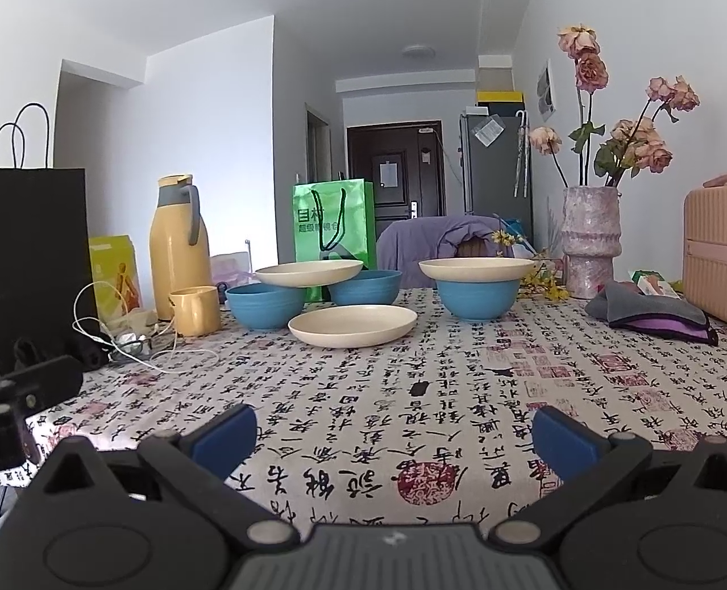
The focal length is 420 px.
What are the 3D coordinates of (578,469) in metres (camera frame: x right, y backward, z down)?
(0.054, -0.091, 0.045)

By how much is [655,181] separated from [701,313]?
761 millimetres

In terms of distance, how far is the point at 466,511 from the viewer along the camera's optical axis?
25.1cm

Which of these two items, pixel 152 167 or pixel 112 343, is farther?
pixel 152 167

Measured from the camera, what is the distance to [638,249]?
124.6cm

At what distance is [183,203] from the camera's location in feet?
2.703

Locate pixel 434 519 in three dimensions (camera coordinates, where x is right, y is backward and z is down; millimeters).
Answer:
(46, -255, 152)

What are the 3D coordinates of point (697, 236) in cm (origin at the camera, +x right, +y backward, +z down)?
(60.5, -59.0, -11.4)

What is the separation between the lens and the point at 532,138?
834 mm

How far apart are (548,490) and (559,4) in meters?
2.428

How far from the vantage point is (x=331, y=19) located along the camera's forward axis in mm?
3025

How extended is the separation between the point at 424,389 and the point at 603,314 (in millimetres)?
389

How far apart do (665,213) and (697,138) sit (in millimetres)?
296

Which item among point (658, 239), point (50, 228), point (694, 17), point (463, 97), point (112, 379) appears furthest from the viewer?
point (463, 97)

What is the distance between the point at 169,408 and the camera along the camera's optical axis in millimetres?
401

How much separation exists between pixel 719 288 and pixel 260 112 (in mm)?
3210

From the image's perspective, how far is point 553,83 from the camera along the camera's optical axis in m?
2.099

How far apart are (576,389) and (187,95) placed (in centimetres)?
372.2

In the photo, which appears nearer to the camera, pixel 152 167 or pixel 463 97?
pixel 152 167

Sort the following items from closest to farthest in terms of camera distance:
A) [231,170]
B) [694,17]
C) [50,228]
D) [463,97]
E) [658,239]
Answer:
[50,228] < [694,17] < [658,239] < [231,170] < [463,97]

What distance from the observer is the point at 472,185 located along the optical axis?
330.1 centimetres

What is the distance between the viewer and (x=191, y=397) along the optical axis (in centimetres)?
43.1

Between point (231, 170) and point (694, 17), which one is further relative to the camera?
point (231, 170)
